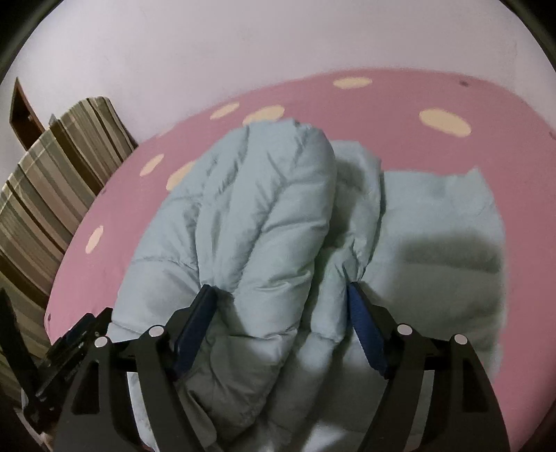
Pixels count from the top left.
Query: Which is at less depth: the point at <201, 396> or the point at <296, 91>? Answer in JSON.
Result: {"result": "point at <201, 396>"}
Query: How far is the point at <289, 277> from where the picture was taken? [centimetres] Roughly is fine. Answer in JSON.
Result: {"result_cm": 10}
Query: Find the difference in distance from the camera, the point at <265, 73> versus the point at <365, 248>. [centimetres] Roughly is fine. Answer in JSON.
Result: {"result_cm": 45}
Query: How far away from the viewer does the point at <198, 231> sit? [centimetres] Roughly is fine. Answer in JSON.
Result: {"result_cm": 13}
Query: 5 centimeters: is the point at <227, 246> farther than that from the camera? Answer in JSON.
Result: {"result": true}
